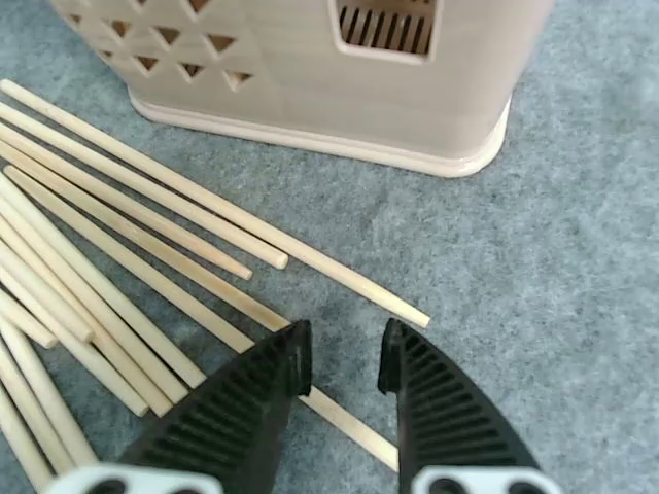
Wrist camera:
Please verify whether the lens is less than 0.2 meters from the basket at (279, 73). yes
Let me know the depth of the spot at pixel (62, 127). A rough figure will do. around 0.18 meters
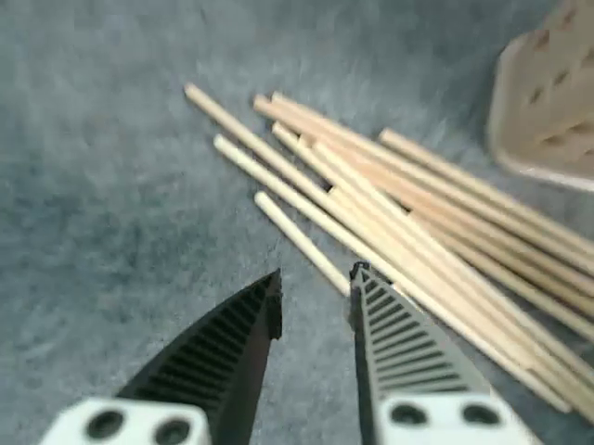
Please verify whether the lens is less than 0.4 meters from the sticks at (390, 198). yes
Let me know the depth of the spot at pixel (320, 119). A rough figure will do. around 0.19 meters
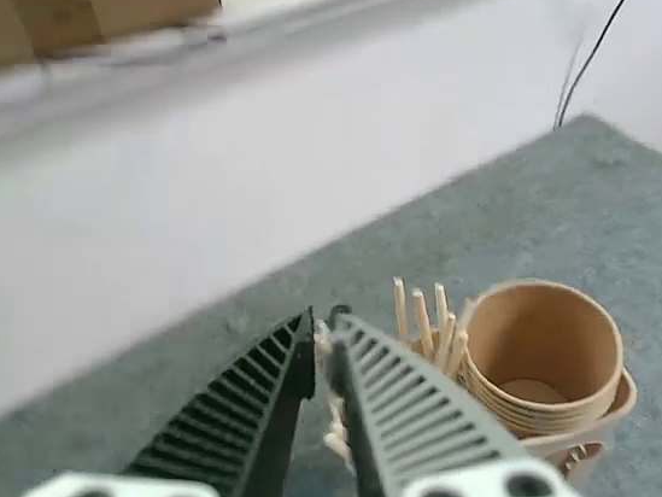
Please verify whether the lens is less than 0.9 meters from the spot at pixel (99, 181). yes
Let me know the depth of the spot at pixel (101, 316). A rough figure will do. around 0.50 meters
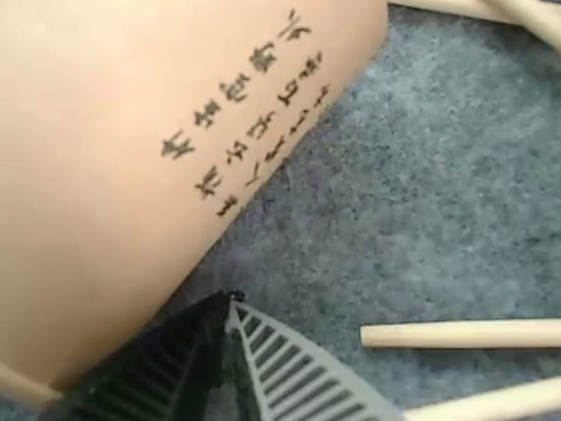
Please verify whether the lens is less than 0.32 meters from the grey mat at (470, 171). yes
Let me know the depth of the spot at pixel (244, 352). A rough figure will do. around 0.10 meters
